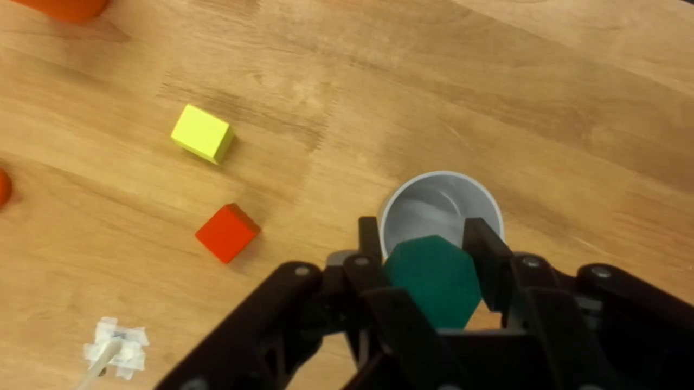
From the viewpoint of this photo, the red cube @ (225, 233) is 29.5 centimeters away.
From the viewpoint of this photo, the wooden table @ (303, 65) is 32.1 centimeters away.
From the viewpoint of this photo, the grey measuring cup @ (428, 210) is 32.6 centimeters away.
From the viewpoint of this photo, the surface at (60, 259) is 31.7 centimeters away.
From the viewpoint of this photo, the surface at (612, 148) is 34.2 centimeters away.
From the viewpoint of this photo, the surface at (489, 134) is 33.4 centimeters away.
